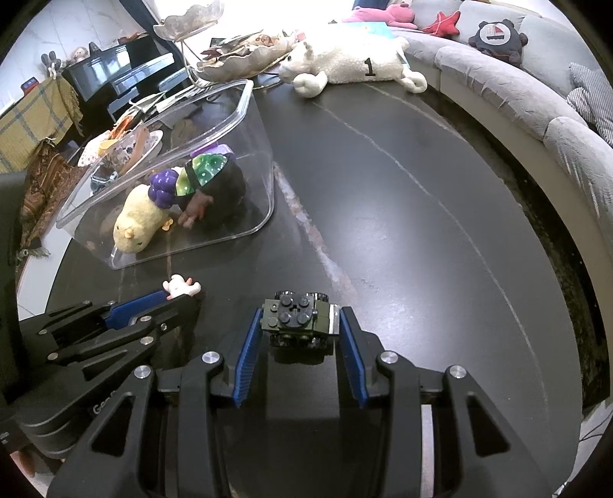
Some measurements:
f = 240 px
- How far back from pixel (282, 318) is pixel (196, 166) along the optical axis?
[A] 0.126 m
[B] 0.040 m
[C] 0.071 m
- [C] 0.071 m
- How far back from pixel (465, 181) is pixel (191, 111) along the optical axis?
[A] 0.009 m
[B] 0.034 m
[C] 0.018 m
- [B] 0.034 m
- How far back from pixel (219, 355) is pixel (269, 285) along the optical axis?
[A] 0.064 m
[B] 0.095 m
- [B] 0.095 m
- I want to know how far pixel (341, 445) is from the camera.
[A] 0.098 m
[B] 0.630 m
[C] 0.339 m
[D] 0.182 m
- [A] 0.098 m
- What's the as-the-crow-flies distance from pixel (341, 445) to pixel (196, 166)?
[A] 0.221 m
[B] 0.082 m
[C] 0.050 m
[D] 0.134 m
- [A] 0.221 m
